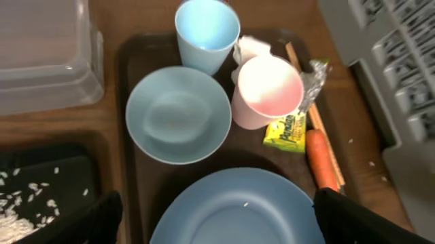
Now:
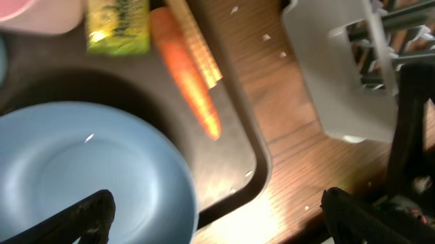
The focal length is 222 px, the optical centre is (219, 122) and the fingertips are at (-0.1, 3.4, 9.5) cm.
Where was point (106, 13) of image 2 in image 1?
[278, 125]
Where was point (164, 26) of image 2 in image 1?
[319, 140]
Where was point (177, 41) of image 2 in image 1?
[325, 151]
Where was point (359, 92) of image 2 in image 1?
out of view
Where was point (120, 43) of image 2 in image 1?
[284, 143]
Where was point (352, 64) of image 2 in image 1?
out of view
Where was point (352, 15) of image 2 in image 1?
out of view
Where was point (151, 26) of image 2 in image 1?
[307, 138]
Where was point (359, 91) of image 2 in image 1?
out of view
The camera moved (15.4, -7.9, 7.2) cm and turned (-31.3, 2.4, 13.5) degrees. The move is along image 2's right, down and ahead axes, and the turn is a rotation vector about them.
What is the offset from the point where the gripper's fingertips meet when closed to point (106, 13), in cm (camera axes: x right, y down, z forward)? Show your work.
In image 1: (278, 125)
Lens distortion: small
With the camera's turn undone = (278, 125) rotated by (31.3, -2.4, -13.5) degrees = (260, -23)
Parallax in x = 260 − 106 = 154 px
Pixels from centre = 260 − 219 = 41 px
Depth = (focal length × move right − pixels from centre × move ahead) ÷ parallax = (222 × 15.4 − 41 × 7.2) ÷ 154 = (3418.8 − 295.2) ÷ 154 = 3123.6 ÷ 154 = 20.3 cm
Right of the camera ≈ -10.5 cm
Down from the camera ≈ -10.1 cm
Offset = (right, down, depth) − fingertips = (-10.5, -10.1, 20.3) − (-0.1, 3.4, 9.5) = (-10.4, -13.5, 10.8) cm
Is that point where the fingertips would close? no
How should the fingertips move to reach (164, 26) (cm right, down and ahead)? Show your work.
In image 1: (319, 140)
Lens distortion: small
With the camera's turn undone = (319, 140) rotated by (31.3, -2.4, -13.5) degrees = (307, -15)
Parallax in x = 307 − 164 = 143 px
Pixels from centre = 307 − 219 = 88 px
Depth = (focal length × move right − pixels from centre × move ahead) ÷ parallax = (222 × 15.4 − 88 × 7.2) ÷ 143 = (3418.8 − 633.6) ÷ 143 = 2785.2 ÷ 143 = 19.5 cm
Right of the camera = (x − centre x) × depth ÷ focal length = (164 − 219) × 19.5 ÷ 222 = -4.8 cm
Down from the camera = (y − centre y) × depth ÷ focal length = (26 − 122) × 19.5 ÷ 222 = -8.4 cm
Offset = (right, down, depth) − fingertips = (-4.8, -8.4, 19.5) − (-0.1, 3.4, 9.5) = (-4.7, -11.8, 10.0) cm
Is that point where the fingertips would close? no
